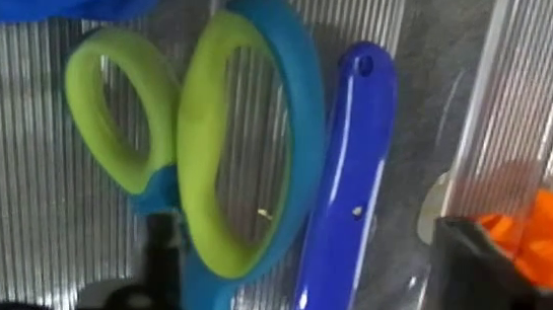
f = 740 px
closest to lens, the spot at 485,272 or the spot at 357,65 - the spot at 485,272
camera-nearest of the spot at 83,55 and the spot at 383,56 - the spot at 83,55
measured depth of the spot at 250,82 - 24.6 cm
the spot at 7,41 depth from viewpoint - 21.3 cm
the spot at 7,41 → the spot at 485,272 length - 14.7 cm
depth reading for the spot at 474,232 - 16.2 cm
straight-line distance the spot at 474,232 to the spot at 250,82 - 10.5 cm
